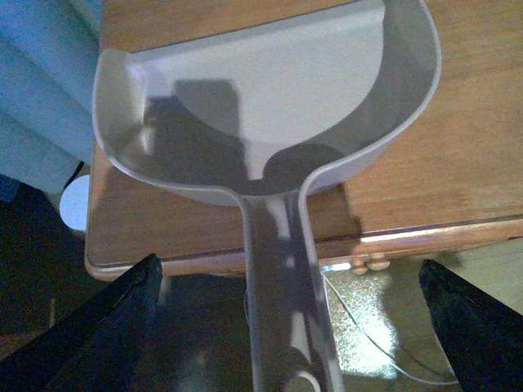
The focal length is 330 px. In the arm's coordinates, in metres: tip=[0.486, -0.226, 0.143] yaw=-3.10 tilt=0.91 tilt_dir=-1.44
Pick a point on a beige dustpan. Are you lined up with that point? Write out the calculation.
Beige dustpan: pixel (270, 91)
Where the gripper would land, going straight down: (290, 283)
Offset right in the picture ≈ -0.014 m
Offset up in the picture ≈ 0.151 m
Picture right, in the arm's axes = (cos(yaw), sin(yaw)) = (cos(-3.10), sin(-3.10)) = (-0.999, -0.042)
Picture up, in the arm's axes = (-sin(yaw), cos(yaw)) = (0.042, -0.999)
Move = offset right × picture right + offset up × picture up = -0.014 × (-0.999, -0.042) + 0.151 × (0.042, -0.999) = (0.020, -0.150) m
New position = tip + move = (0.486, -0.226) + (0.020, -0.150) = (0.506, -0.376) m
Length of the move = √(0.020² + (-0.150)²) = 0.151 m
Lined up (within 0.02 m)? 0.151 ≥ 0.02, so no
